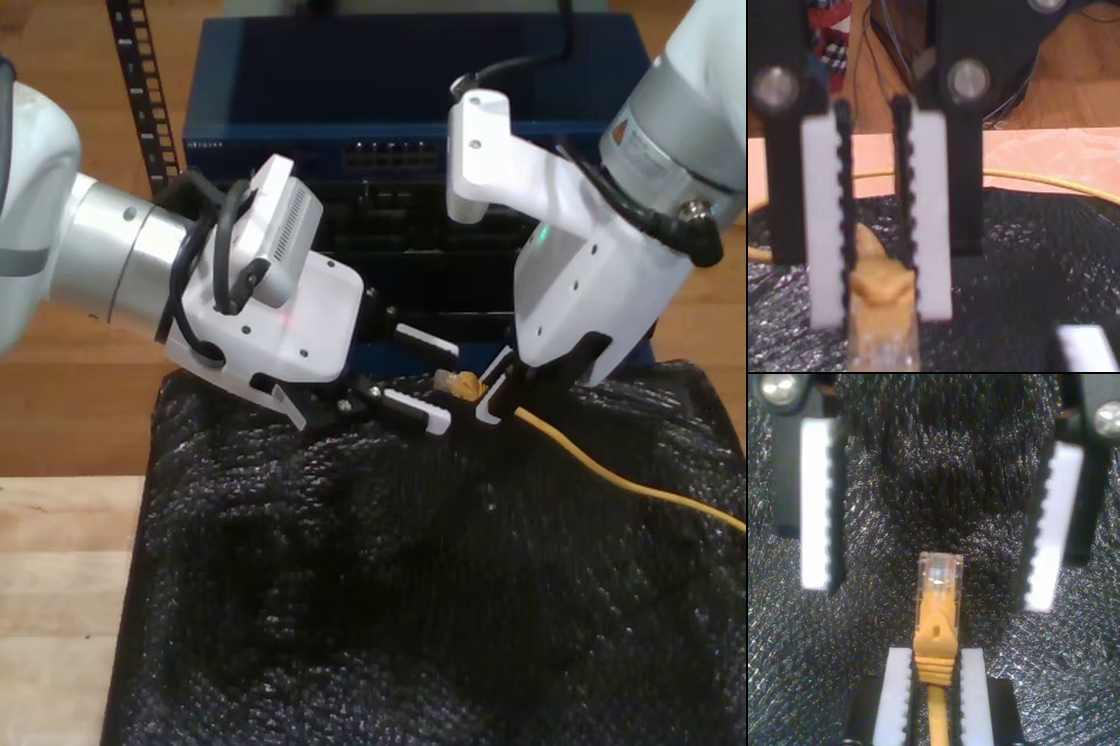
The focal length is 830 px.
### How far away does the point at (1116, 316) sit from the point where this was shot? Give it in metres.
around 0.515 m

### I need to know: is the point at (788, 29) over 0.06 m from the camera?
yep

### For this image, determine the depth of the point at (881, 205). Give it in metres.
around 0.564 m

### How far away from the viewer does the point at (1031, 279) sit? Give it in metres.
around 0.529 m

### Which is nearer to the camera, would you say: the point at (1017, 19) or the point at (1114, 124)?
the point at (1017, 19)

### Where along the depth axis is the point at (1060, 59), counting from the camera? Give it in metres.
around 2.495 m

